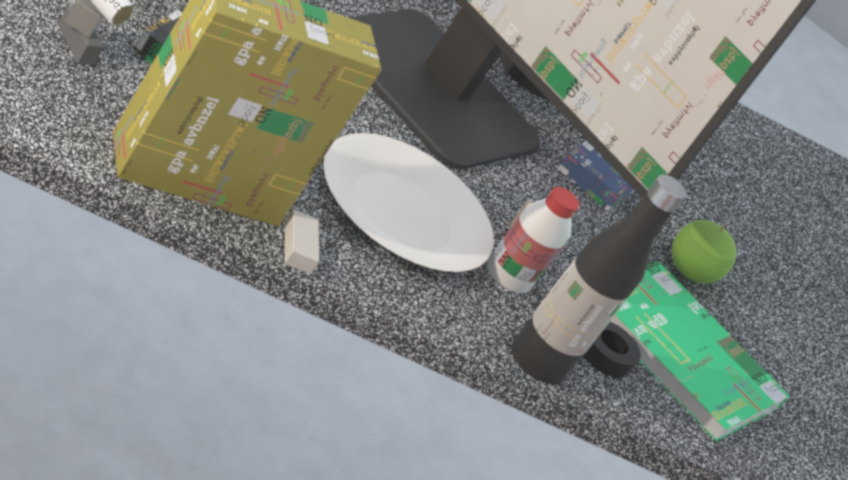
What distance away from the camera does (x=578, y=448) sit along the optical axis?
139.18 inches

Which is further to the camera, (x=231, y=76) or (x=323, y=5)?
(x=323, y=5)

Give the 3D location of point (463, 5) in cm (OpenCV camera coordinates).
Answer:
(4.1, -24.1, 248.2)

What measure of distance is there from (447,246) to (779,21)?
1.245 feet

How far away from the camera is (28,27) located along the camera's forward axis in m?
2.23

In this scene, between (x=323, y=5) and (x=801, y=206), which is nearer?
(x=323, y=5)

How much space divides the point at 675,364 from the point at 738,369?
87 mm

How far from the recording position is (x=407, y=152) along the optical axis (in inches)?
93.91

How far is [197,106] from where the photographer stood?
2.10 meters

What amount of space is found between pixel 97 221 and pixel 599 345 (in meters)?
1.22

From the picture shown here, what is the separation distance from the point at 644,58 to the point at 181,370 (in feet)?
3.47

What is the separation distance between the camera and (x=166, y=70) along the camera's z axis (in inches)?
82.63

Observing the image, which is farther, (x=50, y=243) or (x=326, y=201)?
(x=50, y=243)

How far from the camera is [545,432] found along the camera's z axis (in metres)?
3.52

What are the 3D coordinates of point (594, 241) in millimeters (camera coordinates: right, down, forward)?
(154, 1, 2181)

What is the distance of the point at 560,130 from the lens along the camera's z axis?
8.555ft

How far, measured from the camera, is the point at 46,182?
2110 millimetres
